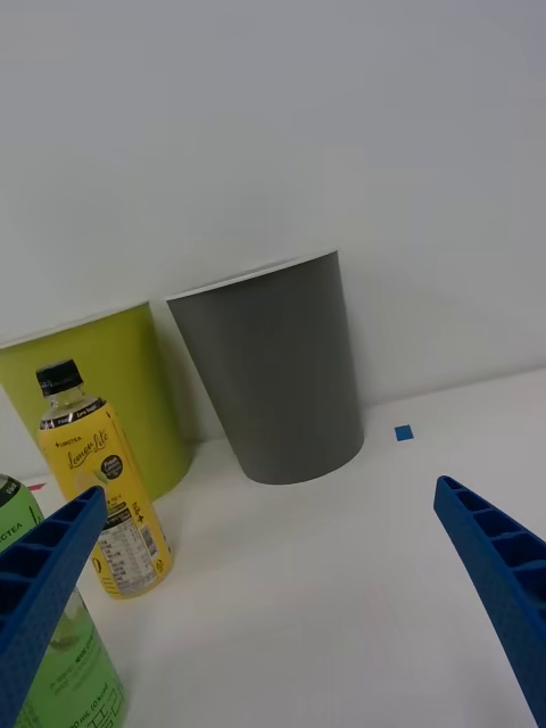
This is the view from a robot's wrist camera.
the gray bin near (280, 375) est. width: 17 cm
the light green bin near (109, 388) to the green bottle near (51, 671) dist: 29 cm
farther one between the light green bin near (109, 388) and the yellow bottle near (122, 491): The light green bin
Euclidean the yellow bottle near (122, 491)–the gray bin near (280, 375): 18 cm
